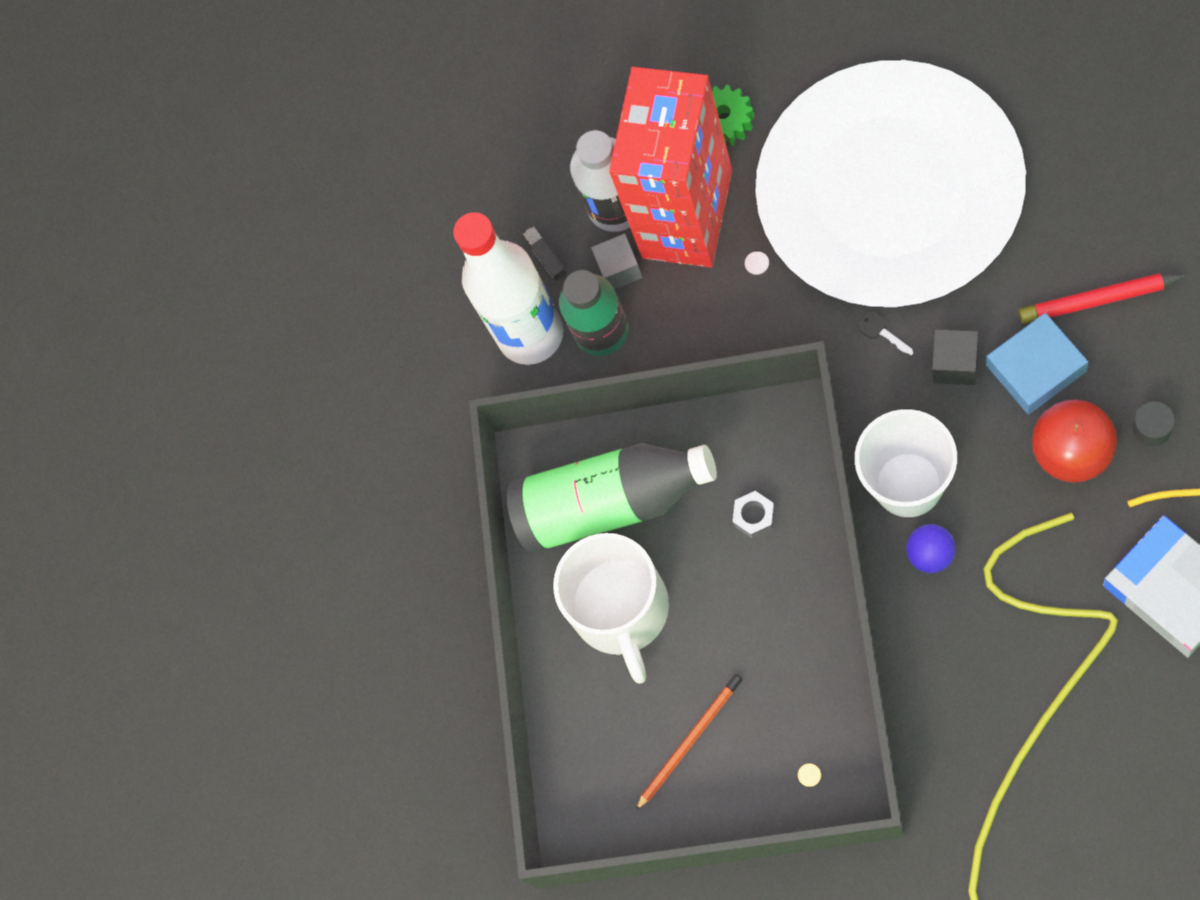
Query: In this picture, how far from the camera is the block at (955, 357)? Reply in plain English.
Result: 182 cm, roughly.
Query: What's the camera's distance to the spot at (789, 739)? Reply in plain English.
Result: The camera is 178 cm from the spot at (789, 739).
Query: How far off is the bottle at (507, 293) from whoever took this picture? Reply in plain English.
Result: The camera is 177 cm from the bottle at (507, 293).
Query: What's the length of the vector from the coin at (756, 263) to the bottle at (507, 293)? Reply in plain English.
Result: Estimated: 25 cm.
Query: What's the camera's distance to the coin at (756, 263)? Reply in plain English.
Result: 190 cm or so.
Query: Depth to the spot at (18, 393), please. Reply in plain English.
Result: Roughly 199 cm from the viewpoint.
